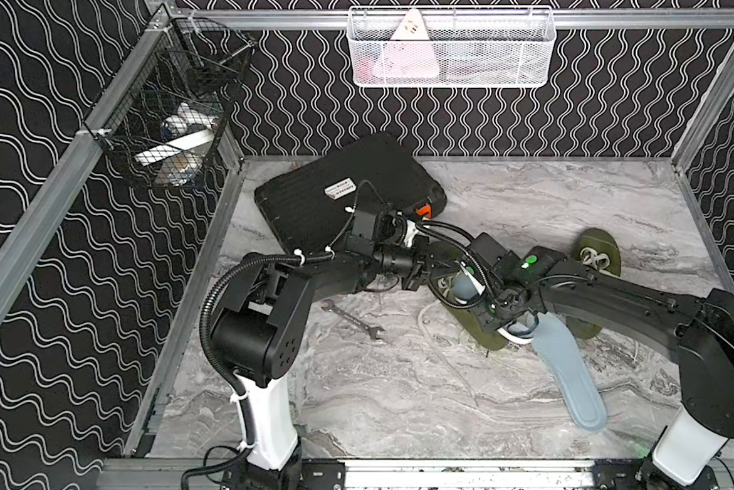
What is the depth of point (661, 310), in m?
0.501
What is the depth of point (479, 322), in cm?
77.7
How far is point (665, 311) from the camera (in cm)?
50.0
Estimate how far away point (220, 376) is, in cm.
51.9
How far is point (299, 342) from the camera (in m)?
0.556
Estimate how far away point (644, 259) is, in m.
1.044
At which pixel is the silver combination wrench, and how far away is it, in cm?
(373, 330), 92.7 cm
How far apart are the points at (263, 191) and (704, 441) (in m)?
0.930
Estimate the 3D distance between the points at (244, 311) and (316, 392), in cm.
38.5
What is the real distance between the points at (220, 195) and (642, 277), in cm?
103.9
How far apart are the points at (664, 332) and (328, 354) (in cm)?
62.4
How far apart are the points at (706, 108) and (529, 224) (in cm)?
50.2
